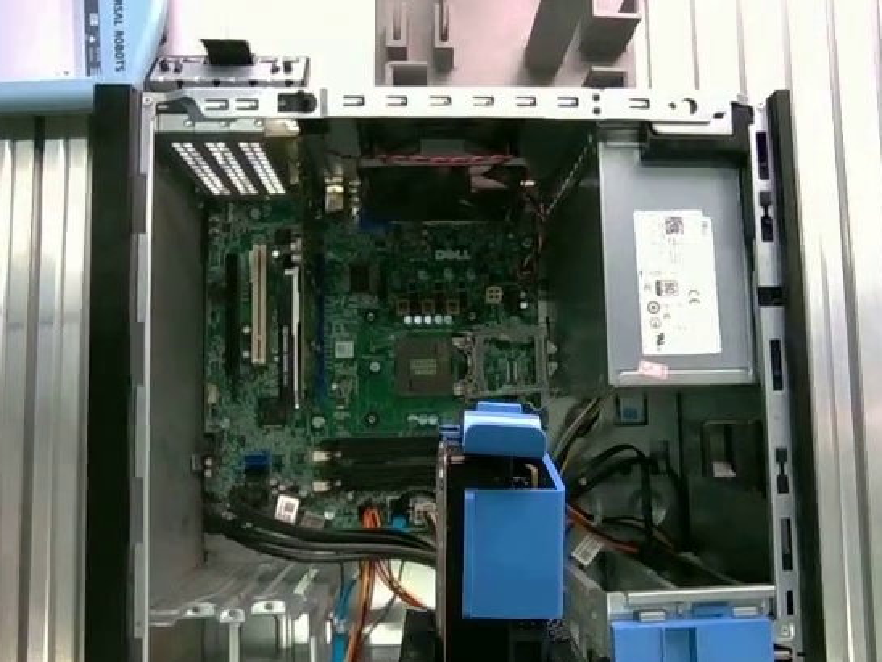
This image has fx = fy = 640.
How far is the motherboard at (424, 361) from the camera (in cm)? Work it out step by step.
Actual size ≈ 24.5 cm
Endpoints: (204, 359), (545, 363)
Size in the image = √((545 - 204)² + (363 - 359)²) = 341 px
Distance from the camera = focal length · actual size / size in the image = 640 · 24.5 / 341 = 46.0 cm
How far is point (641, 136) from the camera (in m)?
0.339
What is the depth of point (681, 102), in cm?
33.4
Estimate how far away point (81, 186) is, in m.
0.480
